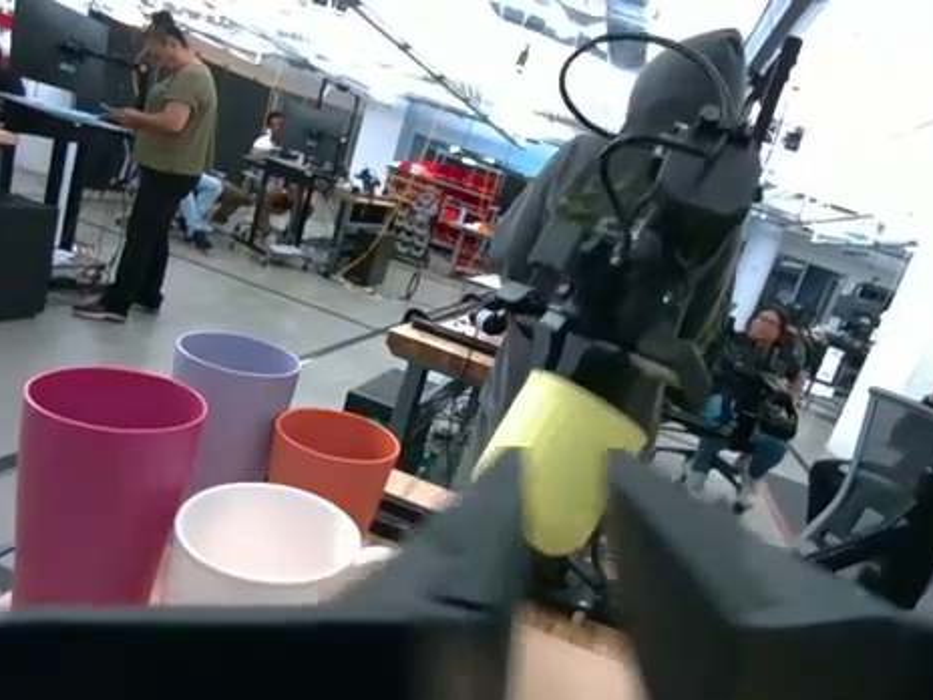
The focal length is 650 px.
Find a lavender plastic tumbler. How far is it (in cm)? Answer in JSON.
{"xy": [250, 389], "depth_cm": 39.2}
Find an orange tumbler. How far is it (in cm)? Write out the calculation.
Pixel: (312, 461)
Edges: (276, 436), (385, 483)
Size in the image = sqrt((385 - 276)^2 + (483 - 436)^2) = 119 px
Actual size ≈ 7.1 cm
Depth = focal length * actual size / size in the image = 650 * 7.1 / 119 = 38.8 cm
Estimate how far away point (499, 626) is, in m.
0.06
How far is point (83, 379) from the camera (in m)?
0.33
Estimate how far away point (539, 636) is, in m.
0.45
